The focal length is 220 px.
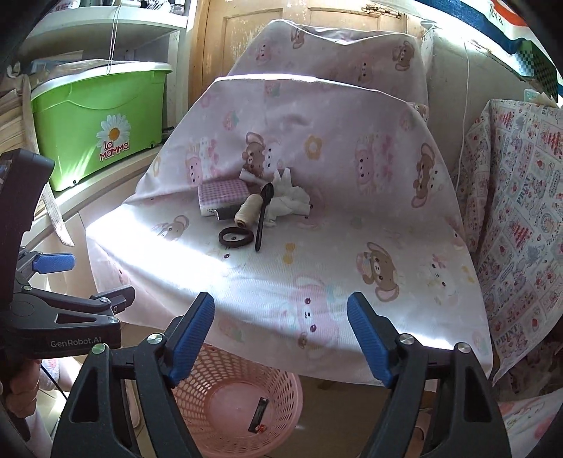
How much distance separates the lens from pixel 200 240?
9.85 inches

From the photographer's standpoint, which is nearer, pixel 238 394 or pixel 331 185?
pixel 331 185

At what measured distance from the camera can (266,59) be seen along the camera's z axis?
0.384 metres

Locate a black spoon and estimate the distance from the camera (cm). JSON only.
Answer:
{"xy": [267, 193], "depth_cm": 29.5}

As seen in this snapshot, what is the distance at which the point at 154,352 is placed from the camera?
2.46 inches

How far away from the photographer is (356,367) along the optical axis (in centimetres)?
15.5

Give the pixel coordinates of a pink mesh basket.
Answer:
(282,395)

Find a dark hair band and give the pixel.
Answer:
(235, 236)

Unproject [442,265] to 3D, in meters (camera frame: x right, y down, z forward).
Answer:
(0.226, 0.039, 0.241)

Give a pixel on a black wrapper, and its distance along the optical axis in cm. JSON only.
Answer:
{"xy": [258, 412], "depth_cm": 39.7}

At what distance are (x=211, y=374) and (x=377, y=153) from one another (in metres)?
0.547

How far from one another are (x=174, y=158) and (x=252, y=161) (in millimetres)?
130

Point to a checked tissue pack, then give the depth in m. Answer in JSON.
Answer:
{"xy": [220, 196], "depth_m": 0.288}

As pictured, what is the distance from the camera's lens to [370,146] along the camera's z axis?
0.865 feet

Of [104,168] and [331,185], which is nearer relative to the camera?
[331,185]

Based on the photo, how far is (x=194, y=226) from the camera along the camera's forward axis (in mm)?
273

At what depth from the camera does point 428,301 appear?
0.628 feet

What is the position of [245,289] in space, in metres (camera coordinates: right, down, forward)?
(-0.033, 0.048, 0.197)

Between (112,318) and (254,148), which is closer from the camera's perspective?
(112,318)

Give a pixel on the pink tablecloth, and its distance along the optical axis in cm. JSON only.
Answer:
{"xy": [333, 274], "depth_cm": 22.2}

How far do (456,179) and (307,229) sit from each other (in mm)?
422

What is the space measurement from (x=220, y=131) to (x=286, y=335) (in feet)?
0.967

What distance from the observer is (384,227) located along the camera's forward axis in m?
0.305
